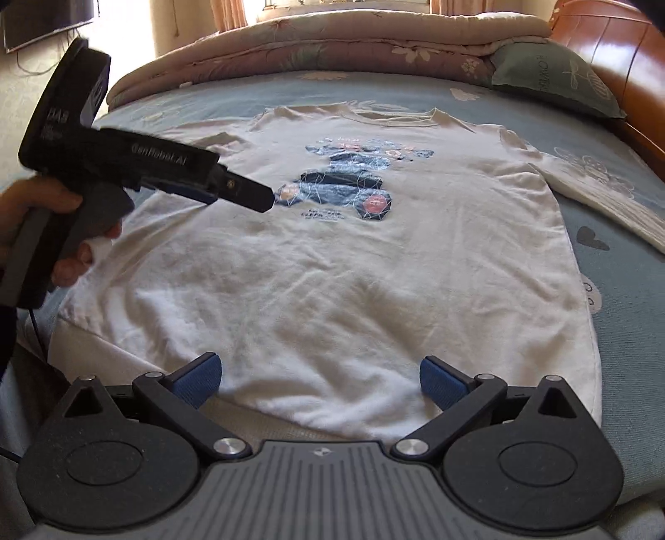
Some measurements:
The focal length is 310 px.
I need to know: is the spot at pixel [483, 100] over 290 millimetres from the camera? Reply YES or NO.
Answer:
YES
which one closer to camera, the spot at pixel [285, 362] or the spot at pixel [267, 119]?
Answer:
the spot at pixel [285, 362]
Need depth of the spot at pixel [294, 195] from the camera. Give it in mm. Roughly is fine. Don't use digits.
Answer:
two hundred seventy-three millimetres
